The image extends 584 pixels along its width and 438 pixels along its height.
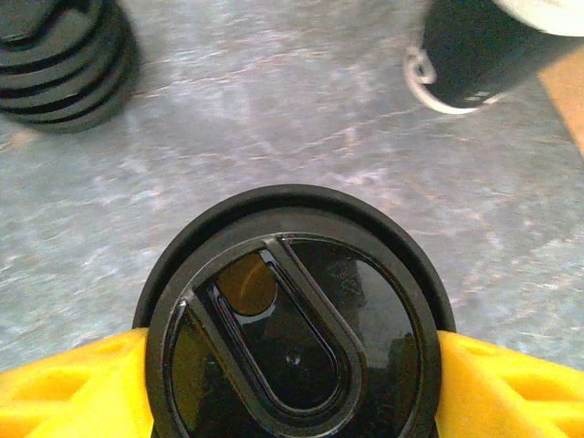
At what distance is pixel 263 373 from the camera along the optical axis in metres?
0.084

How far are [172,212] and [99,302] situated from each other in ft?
0.209

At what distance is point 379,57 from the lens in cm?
23.8

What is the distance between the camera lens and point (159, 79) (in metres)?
0.222

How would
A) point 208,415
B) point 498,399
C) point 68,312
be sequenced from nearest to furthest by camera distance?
point 498,399 → point 208,415 → point 68,312

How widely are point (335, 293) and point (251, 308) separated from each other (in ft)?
0.068

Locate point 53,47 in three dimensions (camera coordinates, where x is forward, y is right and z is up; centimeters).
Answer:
(16.9, -11.6, 8.1)

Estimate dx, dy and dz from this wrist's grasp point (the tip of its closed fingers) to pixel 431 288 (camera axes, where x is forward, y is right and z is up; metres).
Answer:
(0.001, 0.036, 0.016)

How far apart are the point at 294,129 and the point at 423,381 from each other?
6.81 inches

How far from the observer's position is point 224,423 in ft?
0.268

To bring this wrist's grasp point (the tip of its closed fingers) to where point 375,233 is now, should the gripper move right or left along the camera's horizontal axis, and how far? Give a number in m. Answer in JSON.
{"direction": "right", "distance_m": 0.022}

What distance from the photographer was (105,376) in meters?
0.067

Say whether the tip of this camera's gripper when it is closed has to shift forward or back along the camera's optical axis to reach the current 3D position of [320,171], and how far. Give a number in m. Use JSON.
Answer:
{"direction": "forward", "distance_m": 0.128}

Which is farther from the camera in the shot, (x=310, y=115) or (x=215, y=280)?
(x=310, y=115)

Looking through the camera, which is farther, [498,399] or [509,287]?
[509,287]

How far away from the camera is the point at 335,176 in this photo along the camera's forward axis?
0.728 ft

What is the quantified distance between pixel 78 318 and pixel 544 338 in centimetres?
27.4

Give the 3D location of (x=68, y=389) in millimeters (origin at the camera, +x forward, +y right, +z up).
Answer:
(72, -46, -35)

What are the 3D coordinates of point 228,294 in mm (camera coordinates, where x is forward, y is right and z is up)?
(86, -16, -19)

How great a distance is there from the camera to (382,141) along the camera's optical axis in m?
0.228

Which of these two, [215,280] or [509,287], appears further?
[509,287]

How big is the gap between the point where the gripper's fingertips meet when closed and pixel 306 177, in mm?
140

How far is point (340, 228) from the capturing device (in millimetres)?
88

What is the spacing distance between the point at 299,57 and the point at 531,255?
196 mm

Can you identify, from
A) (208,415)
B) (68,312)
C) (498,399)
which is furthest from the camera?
(68,312)

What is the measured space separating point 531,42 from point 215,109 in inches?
6.55

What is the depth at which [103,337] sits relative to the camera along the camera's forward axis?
0.196 m
